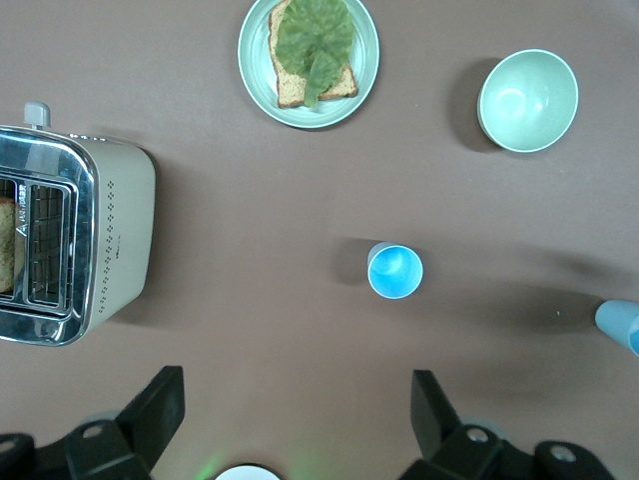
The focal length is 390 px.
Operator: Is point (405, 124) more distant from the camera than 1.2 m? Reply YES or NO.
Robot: NO
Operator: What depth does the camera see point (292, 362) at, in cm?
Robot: ~65.9 cm
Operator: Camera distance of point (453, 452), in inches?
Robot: ~3.9 in
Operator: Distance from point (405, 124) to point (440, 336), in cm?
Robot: ~35.1 cm
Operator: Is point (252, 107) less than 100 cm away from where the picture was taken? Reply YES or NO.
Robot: YES
